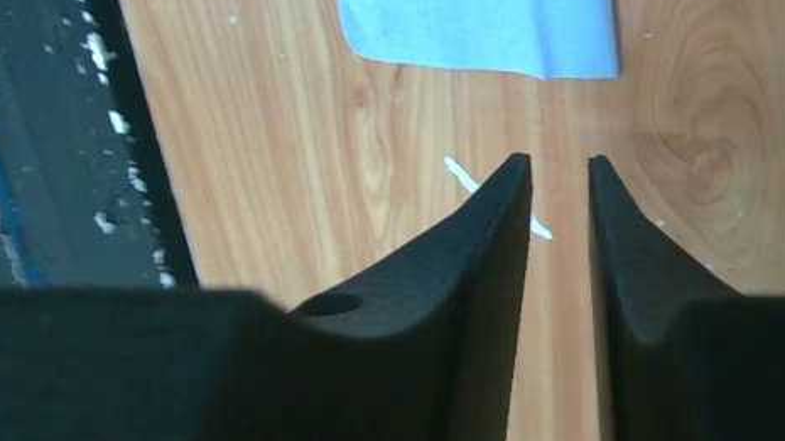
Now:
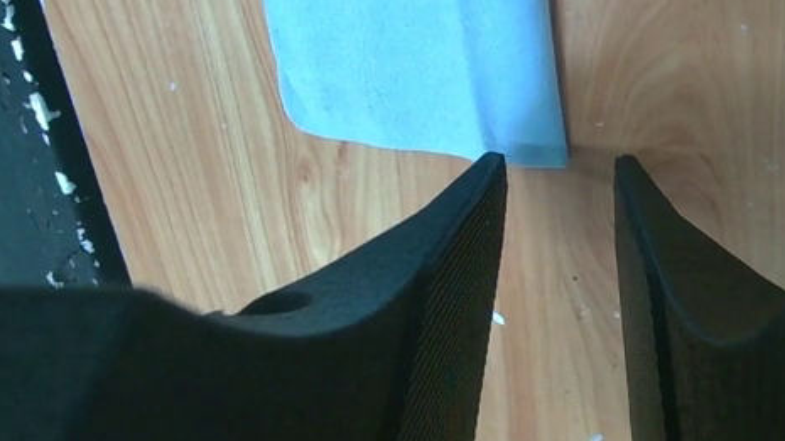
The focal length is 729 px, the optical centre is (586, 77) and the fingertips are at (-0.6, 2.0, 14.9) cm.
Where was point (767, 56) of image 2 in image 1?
out of view
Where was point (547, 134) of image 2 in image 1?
[600, 47]
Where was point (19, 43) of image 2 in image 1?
out of view
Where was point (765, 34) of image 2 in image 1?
out of view
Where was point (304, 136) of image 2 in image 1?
[362, 61]
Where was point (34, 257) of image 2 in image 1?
[83, 199]
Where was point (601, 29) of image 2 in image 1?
out of view
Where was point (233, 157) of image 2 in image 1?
[290, 86]
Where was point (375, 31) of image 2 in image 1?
out of view
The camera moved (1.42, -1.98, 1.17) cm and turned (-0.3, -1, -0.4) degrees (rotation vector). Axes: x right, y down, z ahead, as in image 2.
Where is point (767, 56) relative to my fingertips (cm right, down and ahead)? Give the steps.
In image 1: out of view, so can't triangulate
Estimated depth: about 13.5 cm
Right of the camera = (x - centre x) * depth / focal length = (767 - 586) * 13.5 / 729 = 3.4 cm
Down from the camera = (y - centre y) * depth / focal length = (56 - 77) * 13.5 / 729 = -0.4 cm
Offset = (right, down, depth) - fingertips = (3.4, -0.4, 13.5) - (-0.6, 2.0, 14.9) = (4.0, -2.4, -1.4) cm
Between the fingers? no
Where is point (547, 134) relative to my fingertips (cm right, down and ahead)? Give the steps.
In image 1: (600, 47)
Lens distortion: small
Corrected for the turn = (600, 47) rotated by (0.3, 1, 0.4) degrees = (613, 43)
Disparity in y = 43 - 134 = -91 px
Pixels from centre = 43 - 77 = -34 px
Depth = (focal length * move down - pixels from centre * move ahead) / disparity = (729 * (-1.98) - (-34) * 1.17) / (-91) = (-1443.42 - (-39.78)) / (-91) = -1403.64 / (-91) = 15.4 cm
Right of the camera = (x - centre x) * depth / focal length = (547 - 586) * 15.4 / 729 = -0.8 cm
Down from the camera = (y - centre y) * depth / focal length = (134 - 77) * 15.4 / 729 = 1.2 cm
Offset = (right, down, depth) - fingertips = (-0.8, 1.2, 15.4) - (-0.6, 2.0, 14.9) = (-0.2, -0.8, 0.5) cm
Between the fingers? maybe
